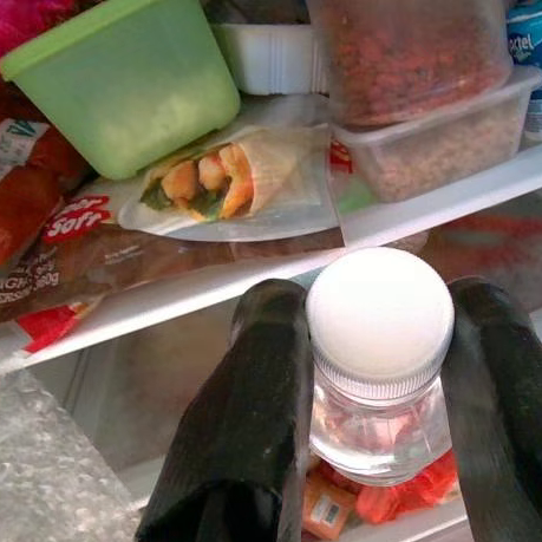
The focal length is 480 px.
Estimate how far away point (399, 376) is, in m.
0.09
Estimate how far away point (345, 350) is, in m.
0.09
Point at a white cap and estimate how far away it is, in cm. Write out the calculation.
Location: (379, 304)
Edge pixels: (369, 248), (395, 398)
Span in the image = √((395 − 369)² + (398 − 248)²) = 152 px
Real span ≈ 3.0 cm
Distance from the camera = focal length × real span / span in the image = 480 × 3.0 / 152 = 9.5 cm
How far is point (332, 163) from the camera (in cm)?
28.6
